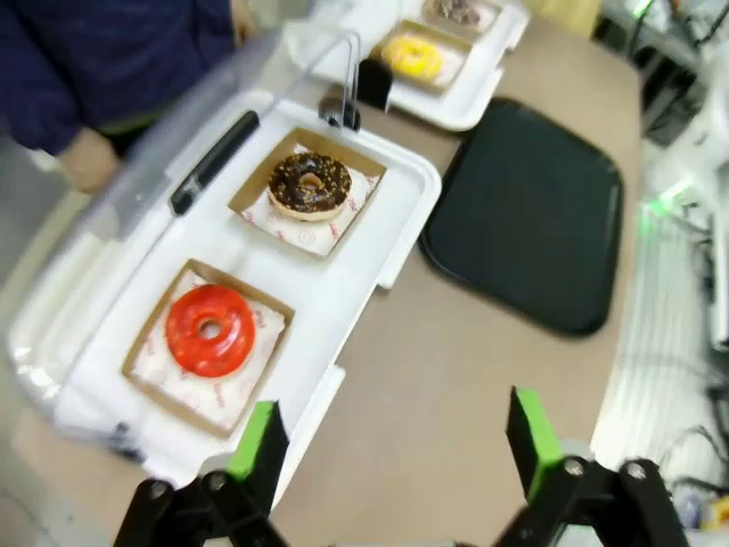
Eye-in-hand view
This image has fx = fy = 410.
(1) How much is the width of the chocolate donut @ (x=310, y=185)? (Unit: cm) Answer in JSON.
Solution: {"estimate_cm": 8.9}
